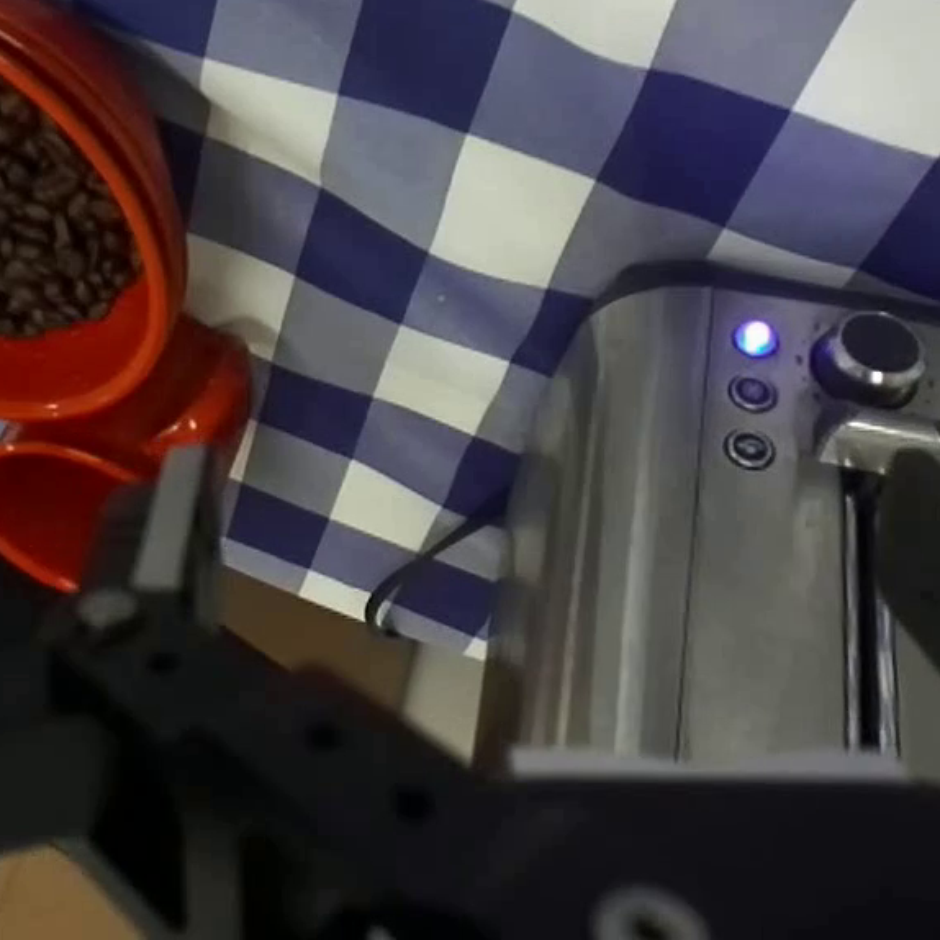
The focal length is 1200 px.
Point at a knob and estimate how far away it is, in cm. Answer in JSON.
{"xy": [868, 356], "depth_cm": 31.3}
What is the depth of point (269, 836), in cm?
9.1
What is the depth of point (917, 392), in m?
0.319
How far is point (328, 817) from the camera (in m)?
0.083
